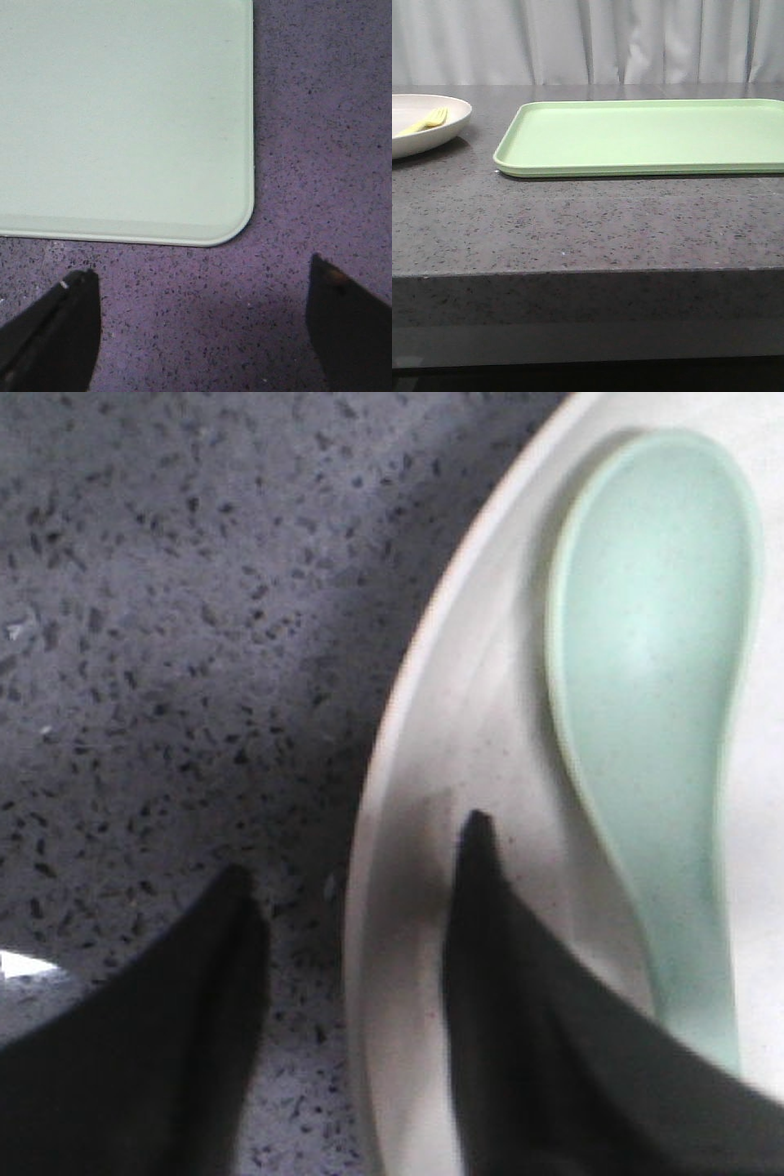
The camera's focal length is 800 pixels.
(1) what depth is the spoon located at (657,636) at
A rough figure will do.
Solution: The spoon located at (657,636) appears at a camera distance of 5 inches.
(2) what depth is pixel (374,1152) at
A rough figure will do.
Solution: Pixel (374,1152) appears at a camera distance of 5 inches.
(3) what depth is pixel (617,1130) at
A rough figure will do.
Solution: Pixel (617,1130) appears at a camera distance of 3 inches.
